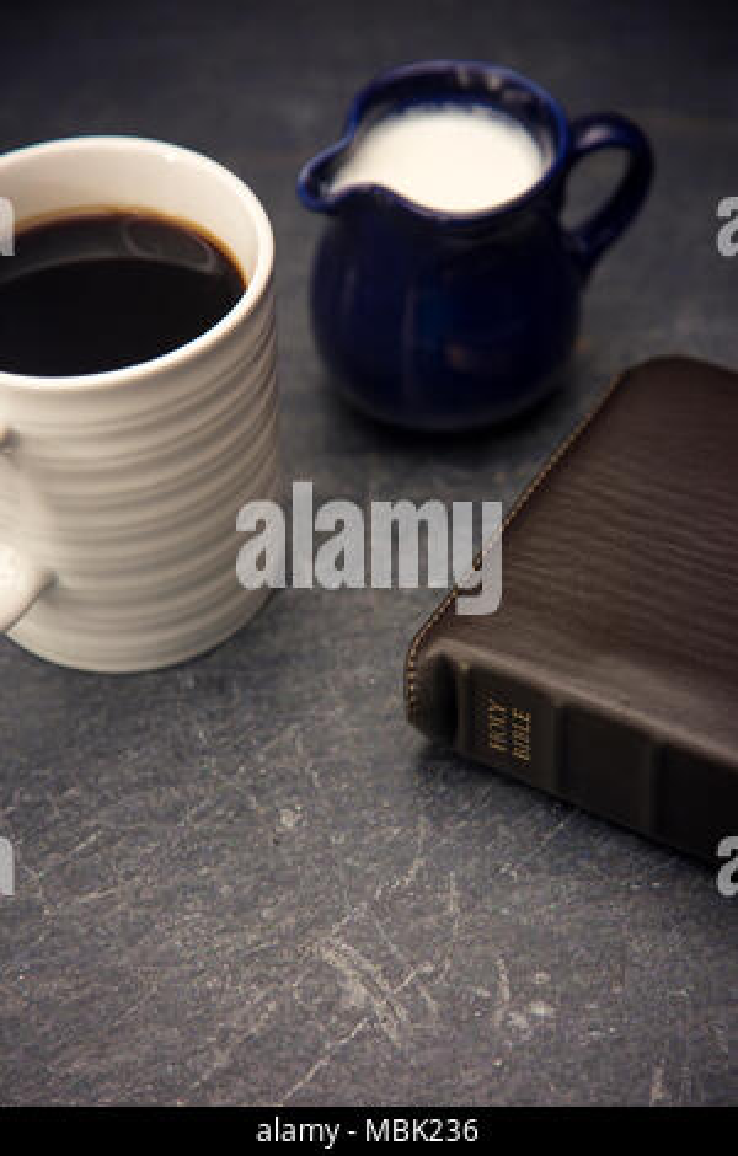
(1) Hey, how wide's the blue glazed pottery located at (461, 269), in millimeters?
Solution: about 86 mm
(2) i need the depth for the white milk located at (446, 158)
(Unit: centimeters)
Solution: about 67.2 cm
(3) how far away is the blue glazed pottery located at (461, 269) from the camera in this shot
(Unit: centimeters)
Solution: about 65.1 cm
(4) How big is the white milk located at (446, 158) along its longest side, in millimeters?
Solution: about 54 mm
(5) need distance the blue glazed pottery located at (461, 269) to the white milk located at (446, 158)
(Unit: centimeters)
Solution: about 4.0 cm
